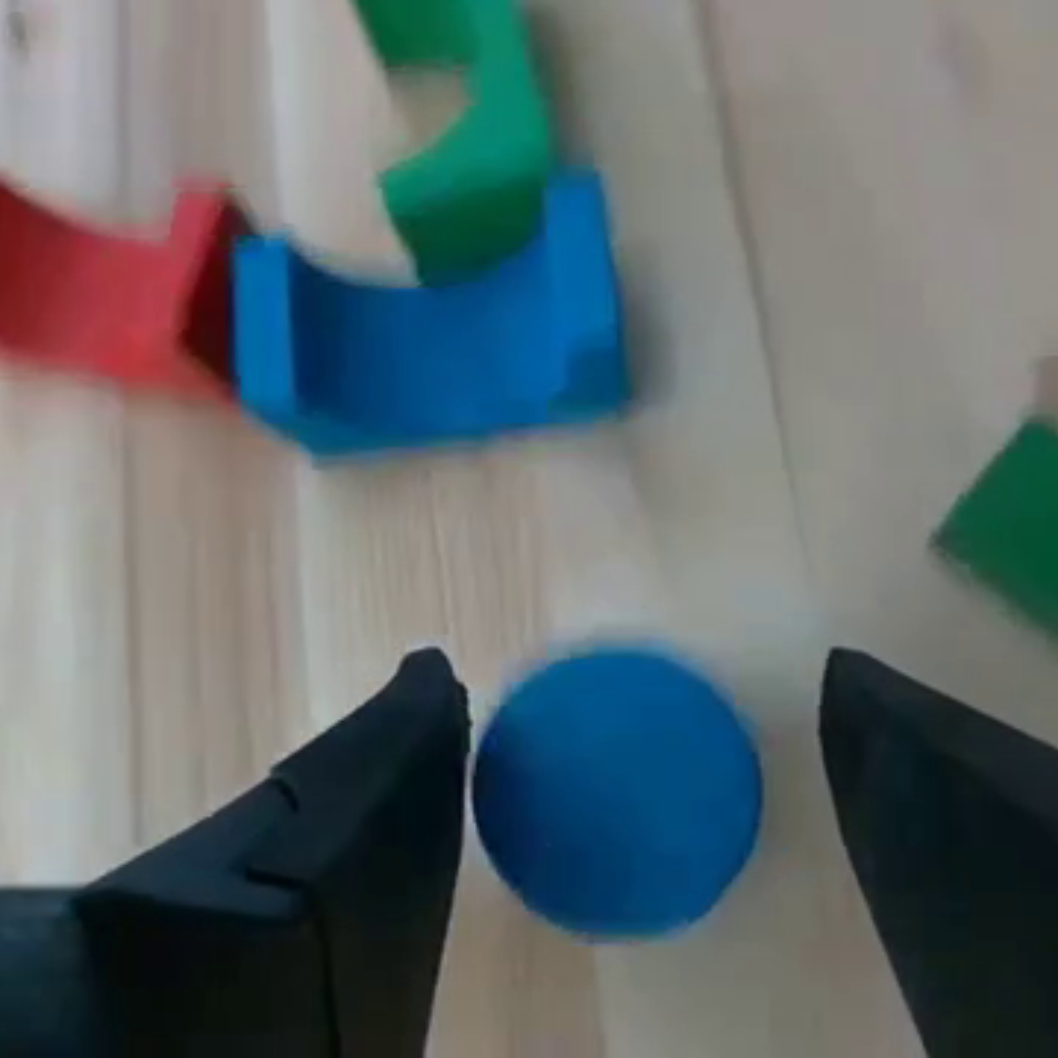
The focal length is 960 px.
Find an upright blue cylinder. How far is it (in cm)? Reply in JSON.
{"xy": [615, 792], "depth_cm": 9.4}
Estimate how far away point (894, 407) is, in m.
0.16
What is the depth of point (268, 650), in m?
0.17
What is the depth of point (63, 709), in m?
0.17
